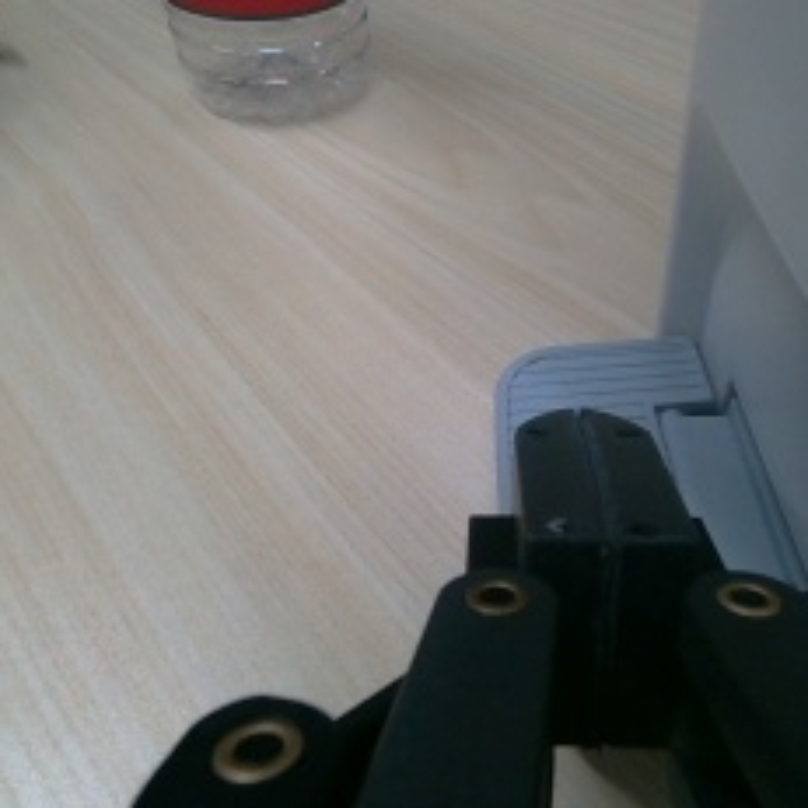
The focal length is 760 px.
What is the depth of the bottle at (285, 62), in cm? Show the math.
True size ≈ 5.6 cm
Opposite edges: (183, 62), (358, 62)
Size in pixels = 358 - 183 = 175 px
Distance from the camera = focal length × true size / size in pixels = 760 × 5.6 / 175 = 24.3 cm
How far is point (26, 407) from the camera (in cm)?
16.6
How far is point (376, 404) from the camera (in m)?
0.17
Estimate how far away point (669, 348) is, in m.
0.12
